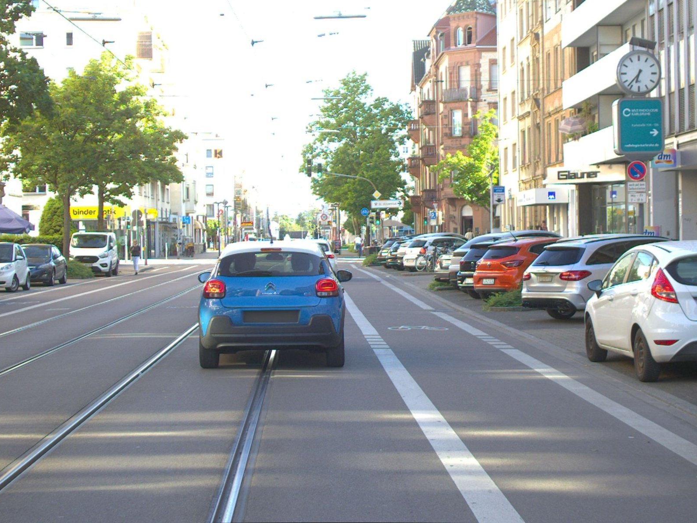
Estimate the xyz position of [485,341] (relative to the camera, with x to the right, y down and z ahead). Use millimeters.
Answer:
(1926, 1111, 21072)

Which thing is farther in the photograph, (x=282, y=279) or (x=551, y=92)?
(x=551, y=92)

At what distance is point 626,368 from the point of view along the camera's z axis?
55.9 ft

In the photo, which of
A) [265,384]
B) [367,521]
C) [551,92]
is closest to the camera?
[367,521]

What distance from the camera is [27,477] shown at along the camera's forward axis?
9352mm

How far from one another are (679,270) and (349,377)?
3.61m

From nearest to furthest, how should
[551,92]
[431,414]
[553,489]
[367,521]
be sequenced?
[367,521] → [553,489] → [431,414] → [551,92]

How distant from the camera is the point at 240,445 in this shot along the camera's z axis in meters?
10.7

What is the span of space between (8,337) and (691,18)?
106 ft

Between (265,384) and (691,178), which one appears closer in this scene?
(265,384)

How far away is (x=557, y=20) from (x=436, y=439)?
66903mm

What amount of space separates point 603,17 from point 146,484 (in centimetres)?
5385

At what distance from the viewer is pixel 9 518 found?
26.4 ft

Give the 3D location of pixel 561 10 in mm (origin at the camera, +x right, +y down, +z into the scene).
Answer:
(10717, -12545, 75259)

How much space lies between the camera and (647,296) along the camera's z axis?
1586 centimetres

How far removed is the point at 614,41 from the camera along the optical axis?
59.9 metres

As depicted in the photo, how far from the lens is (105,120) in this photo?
70.4 meters

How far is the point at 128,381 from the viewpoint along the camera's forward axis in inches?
611

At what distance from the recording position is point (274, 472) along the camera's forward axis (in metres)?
9.45

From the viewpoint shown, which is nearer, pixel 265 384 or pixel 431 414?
pixel 431 414

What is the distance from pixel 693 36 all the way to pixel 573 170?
14.1 metres

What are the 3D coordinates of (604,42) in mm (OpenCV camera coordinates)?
(11396, -9674, 66523)

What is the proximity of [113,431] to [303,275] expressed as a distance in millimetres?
5358
